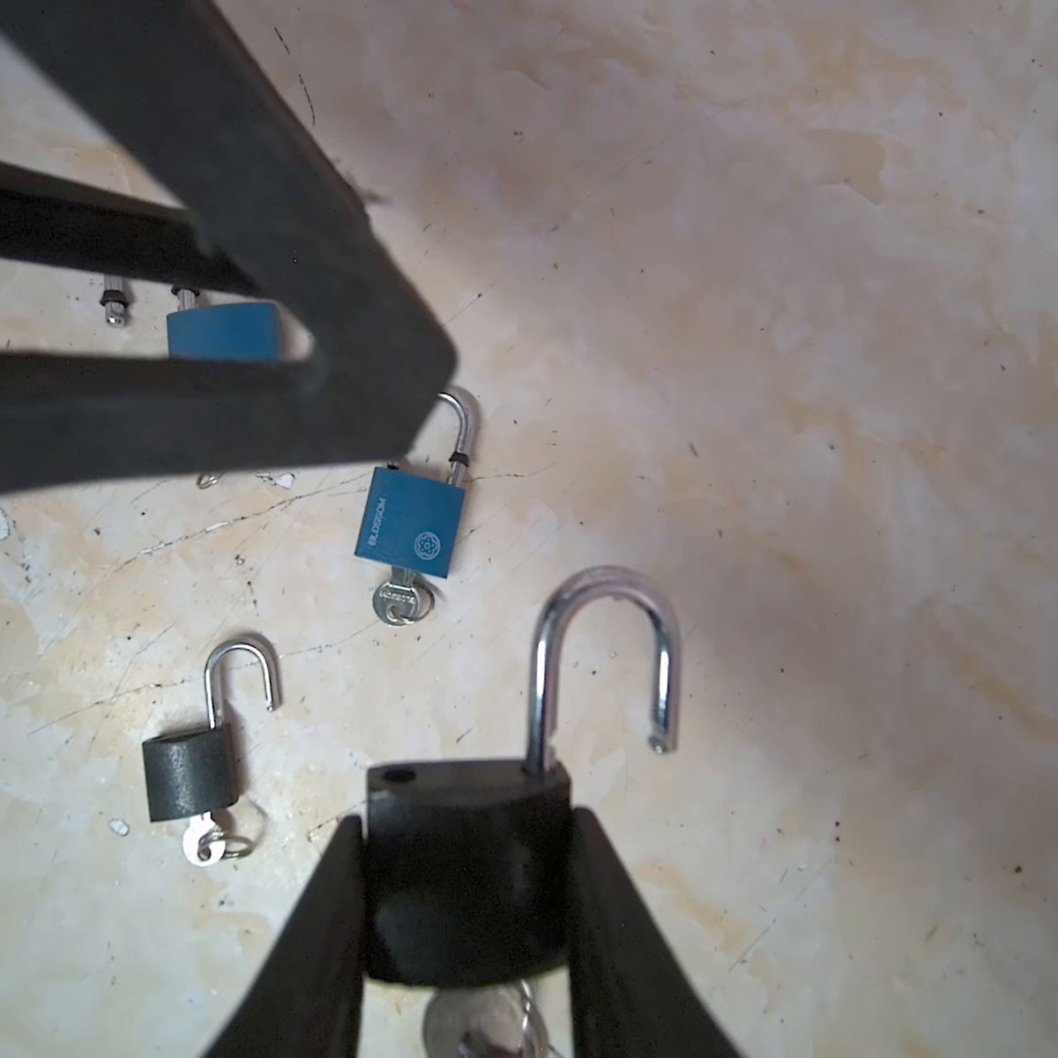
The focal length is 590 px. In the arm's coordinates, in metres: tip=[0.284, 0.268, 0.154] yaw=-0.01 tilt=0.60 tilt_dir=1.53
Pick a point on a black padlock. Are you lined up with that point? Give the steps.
Black padlock: at (465, 850)
Going straight down, the gripper lands at: (449, 855)
Gap right in the picture ≈ 0.002 m
Gap up in the picture ≈ 0.006 m
Picture right, in the arm's axes = (cos(yaw), sin(yaw)) = (cos(-0.01), sin(-0.01)) = (1.000, -0.010)
Picture up, in the arm's axes = (-sin(yaw), cos(yaw)) = (0.010, 1.000)
Move = gap right × picture right + gap up × picture up = 0.002 × (1.000, -0.010) + 0.006 × (0.010, 1.000) = (0.002, 0.006) m
New position = tip + move = (0.284, 0.268) + (0.002, 0.006) = (0.286, 0.274) m
Distance to move = √(0.002² + 0.006²) = 0.006 m
Lined up (within 0.02 m)? 0.006 < 0.02, so yes
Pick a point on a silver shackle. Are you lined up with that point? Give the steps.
Silver shackle: at (260, 648)
Going straight down, the gripper lands at: (449, 855)
Gap right in the picture ≈ -0.071 m
Gap up in the picture ≈ 0.021 m
Picture right, in the arm's axes = (cos(yaw), sin(yaw)) = (cos(-0.01), sin(-0.01)) = (1.000, -0.010)
Picture up, in the arm's axes = (-sin(yaw), cos(yaw)) = (0.010, 1.000)
Move = gap right × picture right + gap up × picture up = -0.071 × (1.000, -0.010) + 0.021 × (0.010, 1.000) = (-0.071, 0.022) m
New position = tip + move = (0.284, 0.268) + (-0.071, 0.022) = (0.213, 0.290) m
Distance to move = √((-0.071)² + 0.022²) = 0.074 m
Lined up (within 0.02 m)? 0.074 ≥ 0.02, so no
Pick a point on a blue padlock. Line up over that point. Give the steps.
Blue padlock: at (413, 512)
Going straight down, the gripper lands at: (449, 855)
Gap right in the picture ≈ -0.011 m
Gap up in the picture ≈ 0.070 m
Picture right, in the arm's axes = (cos(yaw), sin(yaw)) = (cos(-0.01), sin(-0.01)) = (1.000, -0.010)
Picture up, in the arm's axes = (-sin(yaw), cos(yaw)) = (0.010, 1.000)
Move = gap right × picture right + gap up × picture up = -0.011 × (1.000, -0.010) + 0.070 × (0.010, 1.000) = (-0.010, 0.070) m
New position = tip + move = (0.284, 0.268) + (-0.010, 0.070) = (0.274, 0.338) m
Distance to move = √((-0.010)² + 0.070²) = 0.071 m
Lined up to begin with (within 0.02 m)? 0.071 ≥ 0.02, so no
